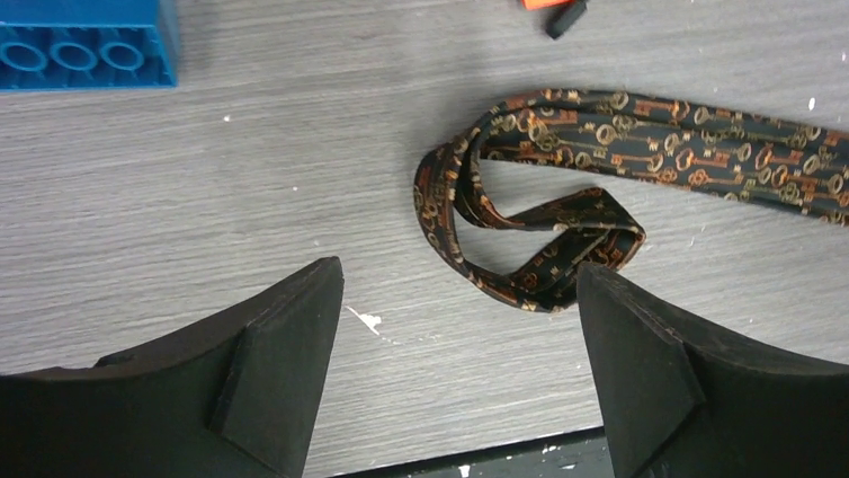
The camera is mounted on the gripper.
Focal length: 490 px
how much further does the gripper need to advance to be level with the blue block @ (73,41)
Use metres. about 0.083 metres
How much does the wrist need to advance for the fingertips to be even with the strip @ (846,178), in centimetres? about 11.1 centimetres
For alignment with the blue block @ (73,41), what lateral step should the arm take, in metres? left: 0.144 metres
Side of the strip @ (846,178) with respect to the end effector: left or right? right
